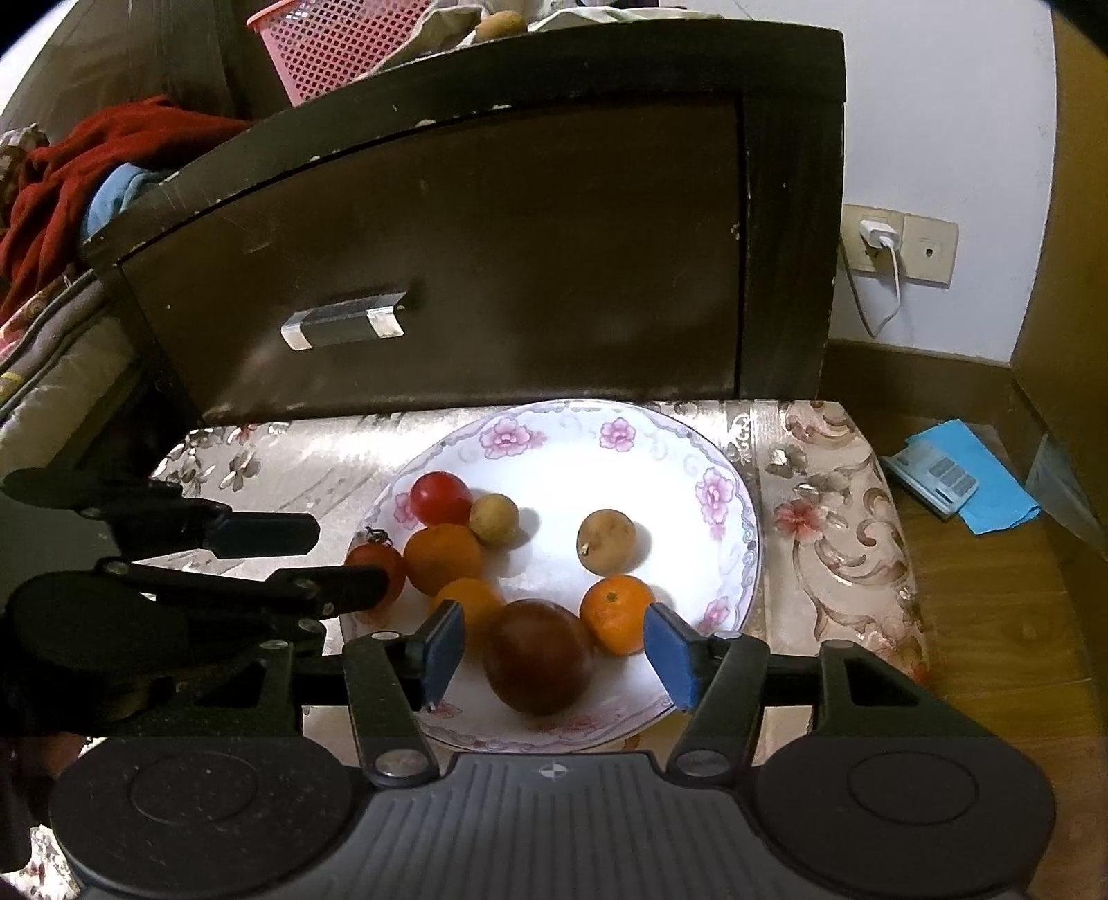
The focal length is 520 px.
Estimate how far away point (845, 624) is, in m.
0.186
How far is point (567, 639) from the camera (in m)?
0.169
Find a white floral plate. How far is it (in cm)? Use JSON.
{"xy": [720, 484], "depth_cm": 21.5}
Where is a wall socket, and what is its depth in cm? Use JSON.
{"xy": [893, 242], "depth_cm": 45.7}
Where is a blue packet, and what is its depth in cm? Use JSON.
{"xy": [995, 491], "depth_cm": 51.7}
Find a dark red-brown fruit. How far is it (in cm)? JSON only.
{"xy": [537, 655], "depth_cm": 16.5}
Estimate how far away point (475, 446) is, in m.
0.271
